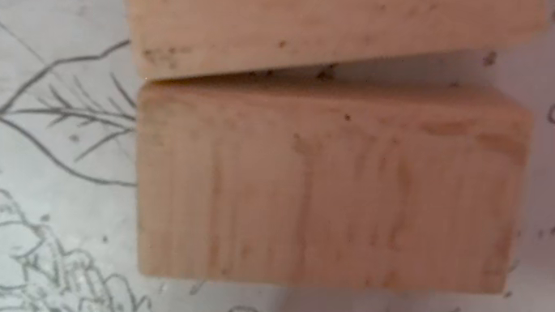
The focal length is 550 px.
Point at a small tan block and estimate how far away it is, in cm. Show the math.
Location: (325, 184)
Opposite edges: (138, 176), (521, 193)
Span in the image = √((521 - 138)² + (193 - 176)²) = 383 px
Real span ≈ 5.9 cm
Depth = focal length × real span / span in the image = 550 × 5.9 / 383 = 8.5 cm
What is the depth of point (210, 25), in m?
0.078
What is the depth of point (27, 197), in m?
0.099
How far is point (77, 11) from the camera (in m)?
0.091
